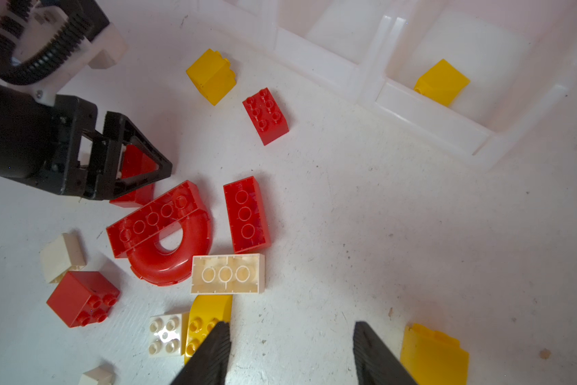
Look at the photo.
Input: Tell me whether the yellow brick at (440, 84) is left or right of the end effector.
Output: right
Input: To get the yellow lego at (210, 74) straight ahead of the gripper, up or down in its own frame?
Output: up
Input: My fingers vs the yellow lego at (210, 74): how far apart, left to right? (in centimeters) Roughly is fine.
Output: 9 centimeters left
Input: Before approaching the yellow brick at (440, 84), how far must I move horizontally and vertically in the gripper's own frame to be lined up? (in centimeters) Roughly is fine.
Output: 13 centimeters right, then 9 centimeters up
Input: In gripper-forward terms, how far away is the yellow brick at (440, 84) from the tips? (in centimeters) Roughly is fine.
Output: 17 centimeters
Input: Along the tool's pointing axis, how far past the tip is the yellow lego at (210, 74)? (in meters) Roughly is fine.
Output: 0.23 meters
